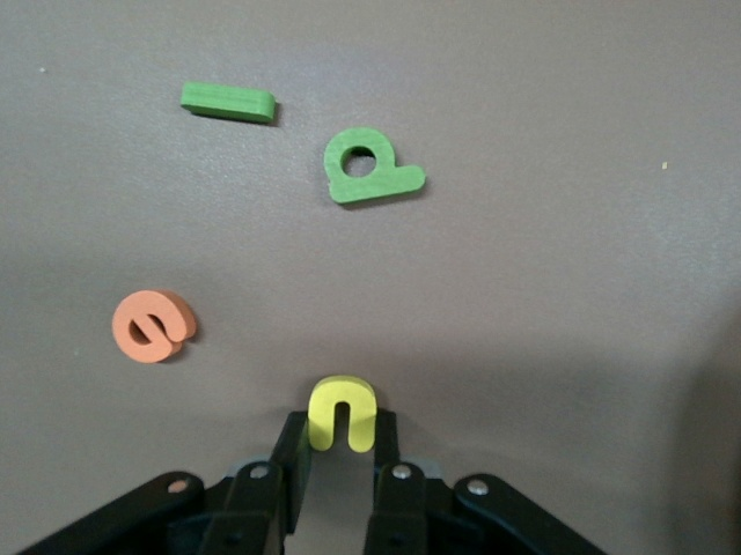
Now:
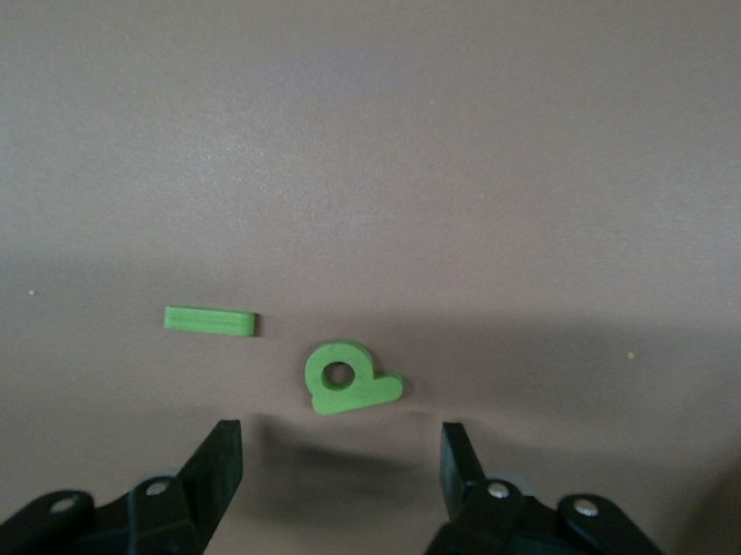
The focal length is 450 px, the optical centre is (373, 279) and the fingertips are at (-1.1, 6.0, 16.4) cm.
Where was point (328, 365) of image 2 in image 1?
[348, 150]
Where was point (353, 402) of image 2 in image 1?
[373, 190]
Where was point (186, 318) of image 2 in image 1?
[205, 93]
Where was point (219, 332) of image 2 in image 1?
[237, 111]
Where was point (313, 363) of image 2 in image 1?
[332, 147]
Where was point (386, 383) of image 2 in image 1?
[408, 171]
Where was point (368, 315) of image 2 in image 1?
[393, 106]
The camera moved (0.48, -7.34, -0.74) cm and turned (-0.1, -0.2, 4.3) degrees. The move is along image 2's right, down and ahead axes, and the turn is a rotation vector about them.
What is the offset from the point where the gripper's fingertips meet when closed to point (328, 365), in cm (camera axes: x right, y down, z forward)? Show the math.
Match in image 1: (348, 150)
Lens distortion: small
With the camera's turn undone = (348, 150) rotated by (0.1, 0.2, -4.3) degrees = (340, 151)
Disparity in y = 151 − 365 = -214 px
Pixels from centre = 151 − 279 = -128 px
Depth = (focal length × move down − pixels from centre × move ahead) / disparity = (450 × (-7.34) − (-128) × (-0.74)) / (-214) = (-3303 − 94.72) / (-214) = -3397.72 / (-214) = 15.9 cm
Right of the camera = (x − centre x) × depth / focal length = (328 − 373) × 15.9 / 450 = -1.6 cm
Down from the camera = (y − centre y) × depth / focal length = (365 − 279) × 15.9 / 450 = 3.0 cm
Offset = (right, down, depth) − fingertips = (-1.6, 3.0, 15.9) − (-1.1, 6.0, 16.4) = (-0.5, -3.0, -0.5) cm
If I closed now, would that point be between the fingertips? no
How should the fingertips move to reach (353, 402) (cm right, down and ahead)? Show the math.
Match in image 1: (373, 190)
Lens distortion: small
With the camera's turn undone = (373, 190) rotated by (0.1, 0.2, -4.3) degrees = (368, 189)
Disparity in y = 189 − 402 = -213 px
Pixels from centre = 189 − 279 = -90 px
Depth = (focal length × move down − pixels from centre × move ahead) / disparity = (450 × (-7.34) − (-90) × (-0.74)) / (-213) = (-3303 − 66.6) / (-213) = -3369.6 / (-213) = 15.8 cm
Right of the camera = (x − centre x) × depth / focal length = (353 − 373) × 15.8 / 450 = -0.7 cm
Down from the camera = (y − centre y) × depth / focal length = (402 − 279) × 15.8 / 450 = 4.3 cm
Offset = (right, down, depth) − fingertips = (-0.7, 4.3, 15.8) − (-1.1, 6.0, 16.4) = (0.4, -1.7, -0.6) cm
If I closed now, would that point be between the fingertips? maybe
